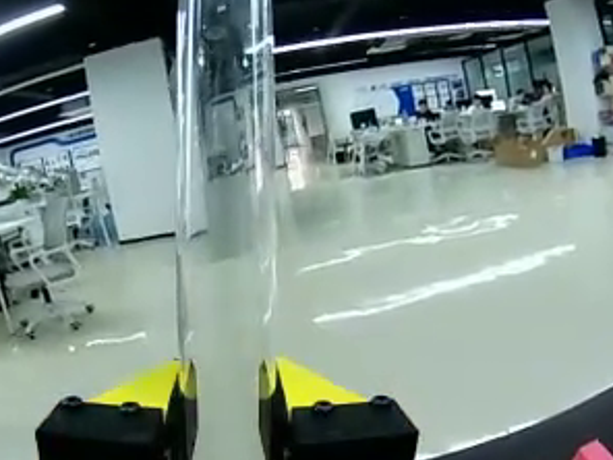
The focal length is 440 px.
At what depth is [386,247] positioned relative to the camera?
11.348ft

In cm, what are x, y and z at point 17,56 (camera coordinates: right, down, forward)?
(-322.9, -196.8, 389.8)

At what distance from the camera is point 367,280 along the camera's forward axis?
2.90m

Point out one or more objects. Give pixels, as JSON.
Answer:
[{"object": "clear glass test tube", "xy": [228, 243]}]

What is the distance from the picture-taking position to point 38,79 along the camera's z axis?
4473mm

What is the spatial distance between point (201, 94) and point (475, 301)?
8.215 ft

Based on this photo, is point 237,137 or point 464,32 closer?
point 237,137

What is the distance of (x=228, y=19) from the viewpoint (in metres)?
0.09

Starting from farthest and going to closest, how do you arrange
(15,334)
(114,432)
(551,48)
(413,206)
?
(551,48)
(413,206)
(15,334)
(114,432)

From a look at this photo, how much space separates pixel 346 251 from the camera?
3.50 m

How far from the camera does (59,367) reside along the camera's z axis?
2.10 m

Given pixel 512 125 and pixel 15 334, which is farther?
pixel 512 125

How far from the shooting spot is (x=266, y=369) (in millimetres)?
95

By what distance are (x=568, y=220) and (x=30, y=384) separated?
4063mm

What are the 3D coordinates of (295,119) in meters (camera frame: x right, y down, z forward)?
(-0.133, -1.450, 5.627)

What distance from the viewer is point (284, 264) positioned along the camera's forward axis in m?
3.40

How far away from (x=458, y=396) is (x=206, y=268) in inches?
68.76

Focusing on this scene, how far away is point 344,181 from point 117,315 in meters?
3.81
